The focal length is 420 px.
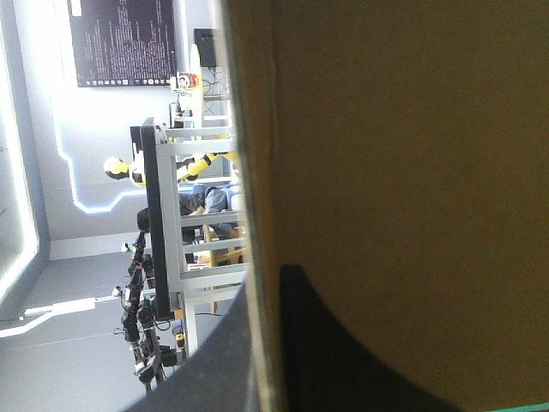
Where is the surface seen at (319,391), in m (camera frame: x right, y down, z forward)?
(0.007, 0.030, 0.062)

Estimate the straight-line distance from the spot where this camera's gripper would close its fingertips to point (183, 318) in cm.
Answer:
212.3

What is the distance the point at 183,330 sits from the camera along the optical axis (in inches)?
93.57

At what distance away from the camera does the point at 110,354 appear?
423.3 centimetres

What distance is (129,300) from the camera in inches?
80.10

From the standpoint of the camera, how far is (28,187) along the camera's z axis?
17.845ft

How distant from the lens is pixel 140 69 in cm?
584.1

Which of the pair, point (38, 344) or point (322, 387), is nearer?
point (322, 387)

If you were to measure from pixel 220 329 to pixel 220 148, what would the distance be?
1616mm

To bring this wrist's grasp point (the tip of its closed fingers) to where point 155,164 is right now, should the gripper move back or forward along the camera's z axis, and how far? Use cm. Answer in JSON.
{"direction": "forward", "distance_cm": 153.7}

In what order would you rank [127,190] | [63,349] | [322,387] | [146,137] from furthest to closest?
[127,190], [63,349], [146,137], [322,387]

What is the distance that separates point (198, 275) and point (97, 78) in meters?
4.692

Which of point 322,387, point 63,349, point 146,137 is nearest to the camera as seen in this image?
point 322,387

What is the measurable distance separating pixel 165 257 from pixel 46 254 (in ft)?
15.554

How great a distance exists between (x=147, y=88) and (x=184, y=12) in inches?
45.78

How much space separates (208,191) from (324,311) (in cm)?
468.9

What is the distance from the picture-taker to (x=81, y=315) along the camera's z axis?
4758 mm

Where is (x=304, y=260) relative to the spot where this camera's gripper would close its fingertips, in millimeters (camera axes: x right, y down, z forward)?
(11, -3, 42)

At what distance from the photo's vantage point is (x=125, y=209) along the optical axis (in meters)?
6.069

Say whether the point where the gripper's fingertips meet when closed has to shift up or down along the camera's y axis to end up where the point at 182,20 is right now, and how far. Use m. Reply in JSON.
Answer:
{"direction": "up", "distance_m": 2.289}

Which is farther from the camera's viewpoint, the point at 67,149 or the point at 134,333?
the point at 67,149

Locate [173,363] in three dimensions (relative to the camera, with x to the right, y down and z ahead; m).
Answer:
(-0.610, 1.119, 2.675)

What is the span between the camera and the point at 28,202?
5323mm

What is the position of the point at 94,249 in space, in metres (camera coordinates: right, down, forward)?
(-2.478, 0.907, 6.003)

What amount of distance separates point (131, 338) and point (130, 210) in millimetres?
4258

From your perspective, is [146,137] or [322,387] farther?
[146,137]

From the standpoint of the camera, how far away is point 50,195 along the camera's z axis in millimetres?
5801
